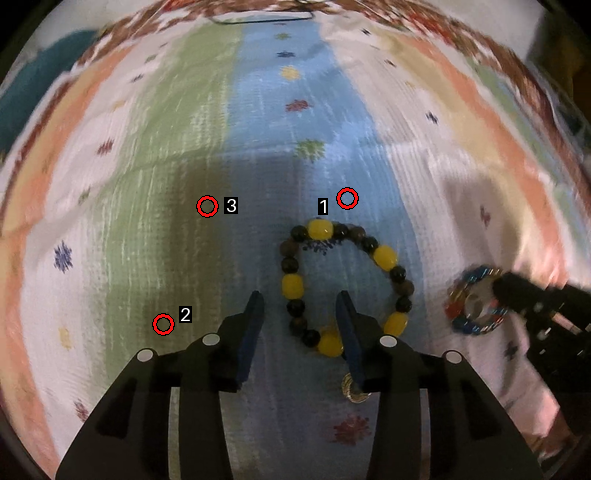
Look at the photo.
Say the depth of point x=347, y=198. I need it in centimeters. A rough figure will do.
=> Approximately 13 centimetres
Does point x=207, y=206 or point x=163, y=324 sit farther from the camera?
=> Point x=207, y=206
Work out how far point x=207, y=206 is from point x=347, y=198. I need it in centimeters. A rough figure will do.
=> Approximately 8 centimetres
